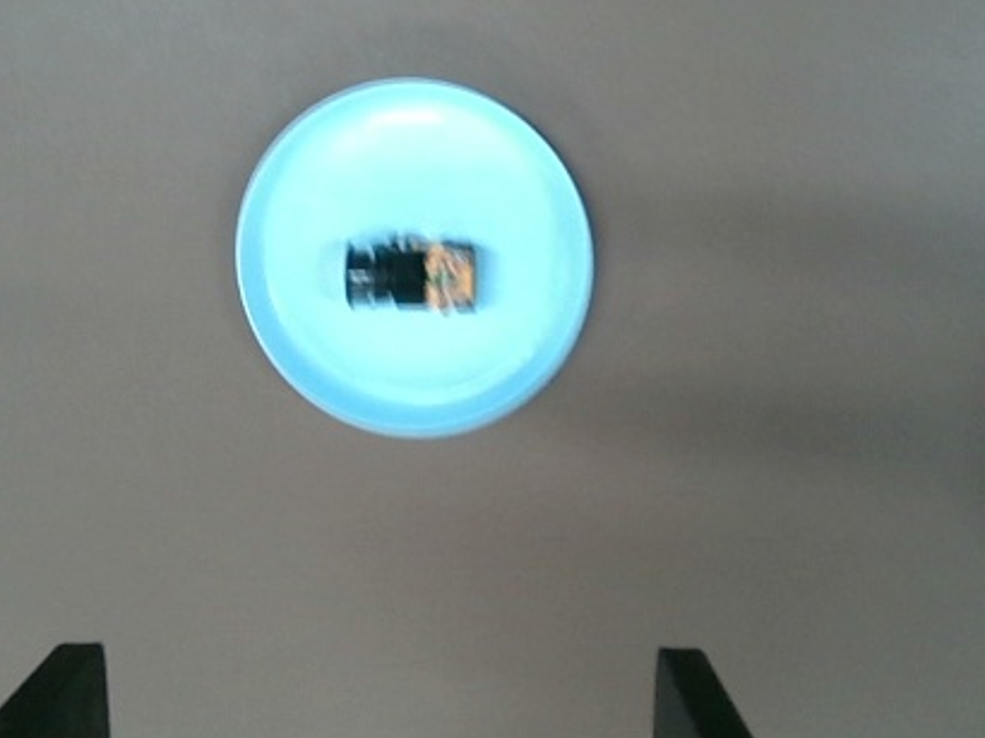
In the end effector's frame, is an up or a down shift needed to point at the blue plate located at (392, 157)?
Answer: up
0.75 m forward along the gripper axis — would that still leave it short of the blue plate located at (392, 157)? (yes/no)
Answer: no
